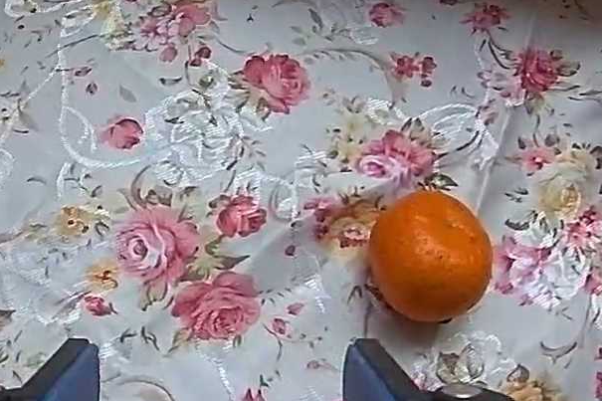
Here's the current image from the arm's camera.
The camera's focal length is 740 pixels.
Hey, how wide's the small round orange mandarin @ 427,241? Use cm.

From the image, the width of the small round orange mandarin @ 427,241 is estimated at 4.0 centimetres.

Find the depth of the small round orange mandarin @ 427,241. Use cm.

Relative to the camera, the small round orange mandarin @ 427,241 sits at a depth of 23.0 centimetres.

